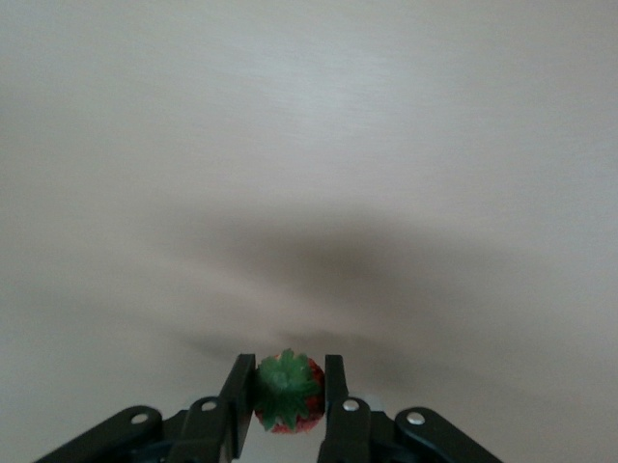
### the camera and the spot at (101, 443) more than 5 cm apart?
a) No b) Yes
b) Yes

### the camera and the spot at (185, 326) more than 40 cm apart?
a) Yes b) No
b) No

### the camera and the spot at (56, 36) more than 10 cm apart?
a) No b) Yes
b) Yes

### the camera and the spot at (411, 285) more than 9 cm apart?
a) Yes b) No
a) Yes

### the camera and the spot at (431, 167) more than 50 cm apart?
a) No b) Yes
a) No

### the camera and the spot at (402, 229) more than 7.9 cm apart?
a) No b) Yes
b) Yes

